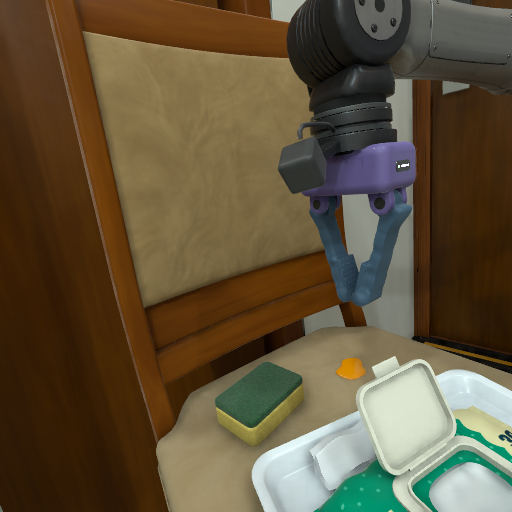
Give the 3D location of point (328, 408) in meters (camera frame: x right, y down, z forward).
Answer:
(0.086, 0.180, 0.366)

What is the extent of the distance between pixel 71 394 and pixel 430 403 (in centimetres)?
59.2

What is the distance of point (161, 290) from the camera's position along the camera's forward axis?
38.4 centimetres

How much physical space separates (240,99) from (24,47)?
33.4 centimetres

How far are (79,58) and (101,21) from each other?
0.178 feet

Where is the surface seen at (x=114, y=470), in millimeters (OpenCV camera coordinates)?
(-286, 434, 625)

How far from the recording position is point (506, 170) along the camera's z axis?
0.966 meters

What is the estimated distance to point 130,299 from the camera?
1.190 ft

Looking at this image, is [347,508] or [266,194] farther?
[266,194]

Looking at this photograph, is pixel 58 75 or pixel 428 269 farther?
pixel 428 269

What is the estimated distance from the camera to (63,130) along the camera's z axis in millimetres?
489

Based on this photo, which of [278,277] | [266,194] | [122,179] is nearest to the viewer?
[122,179]

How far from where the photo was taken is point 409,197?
112.4 centimetres

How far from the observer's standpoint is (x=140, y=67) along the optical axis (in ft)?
1.140

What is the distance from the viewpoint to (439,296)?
1.199 meters

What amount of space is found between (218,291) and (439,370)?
0.313m

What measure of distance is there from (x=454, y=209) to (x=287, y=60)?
3.000ft

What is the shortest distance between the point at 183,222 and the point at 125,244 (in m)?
0.074

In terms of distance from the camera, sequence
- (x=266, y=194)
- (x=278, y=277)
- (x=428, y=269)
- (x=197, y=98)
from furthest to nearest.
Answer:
(x=428, y=269), (x=278, y=277), (x=266, y=194), (x=197, y=98)

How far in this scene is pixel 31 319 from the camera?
1.732 feet

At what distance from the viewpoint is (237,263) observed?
1.469 feet

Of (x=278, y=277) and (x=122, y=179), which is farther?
(x=278, y=277)

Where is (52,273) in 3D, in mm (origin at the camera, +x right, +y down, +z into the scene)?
(-345, 30, 524)
